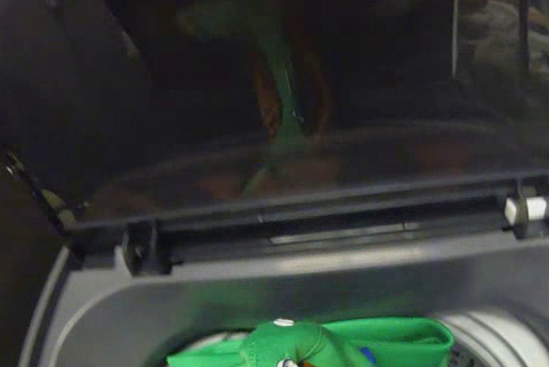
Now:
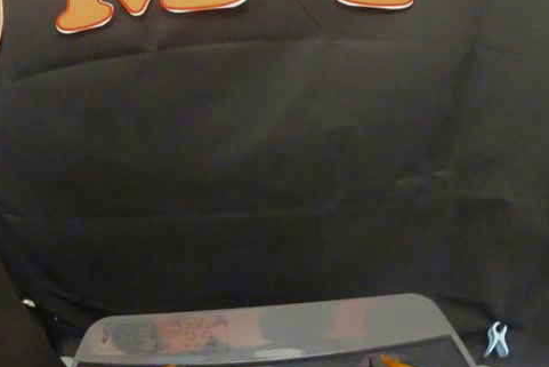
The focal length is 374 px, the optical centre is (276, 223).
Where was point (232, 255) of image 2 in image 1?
hidden
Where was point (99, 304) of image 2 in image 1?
hidden
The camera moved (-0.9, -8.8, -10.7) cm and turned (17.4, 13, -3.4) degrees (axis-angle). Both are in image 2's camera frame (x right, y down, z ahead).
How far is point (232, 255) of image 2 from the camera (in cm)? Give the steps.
Same point in image 1: hidden, so can't triangulate
Estimated depth: about 87.8 cm
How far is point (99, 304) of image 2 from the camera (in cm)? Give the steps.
Same point in image 1: hidden, so can't triangulate
Estimated depth: about 100.5 cm
